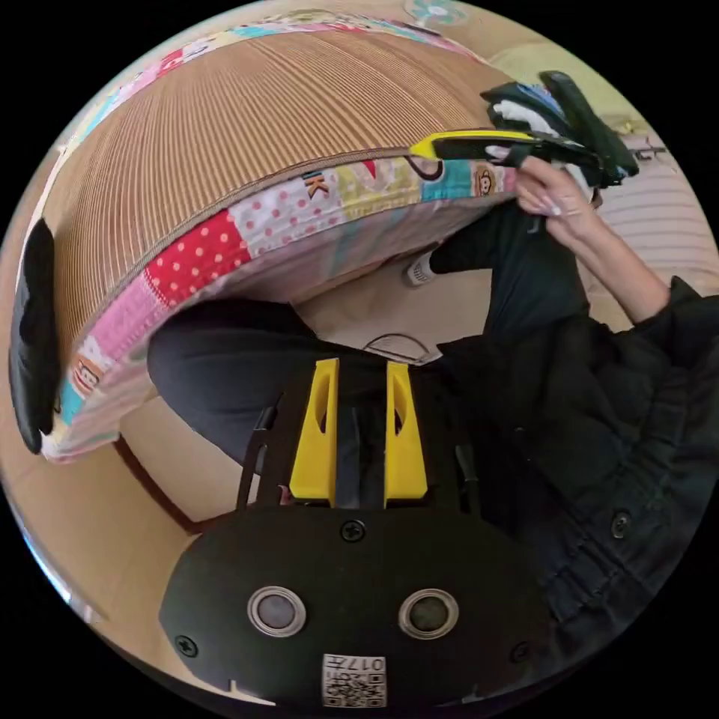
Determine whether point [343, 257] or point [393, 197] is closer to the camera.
It looks like point [393, 197] is nearer.
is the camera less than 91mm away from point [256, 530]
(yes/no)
Yes.
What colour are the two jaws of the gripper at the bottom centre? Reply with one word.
Yellow
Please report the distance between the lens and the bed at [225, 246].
Somewhere near 167mm.
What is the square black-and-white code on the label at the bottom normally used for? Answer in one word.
Scanning
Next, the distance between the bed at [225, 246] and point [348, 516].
It's about 241mm.
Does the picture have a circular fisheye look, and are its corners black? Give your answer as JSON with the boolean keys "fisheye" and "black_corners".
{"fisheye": true, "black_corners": true}
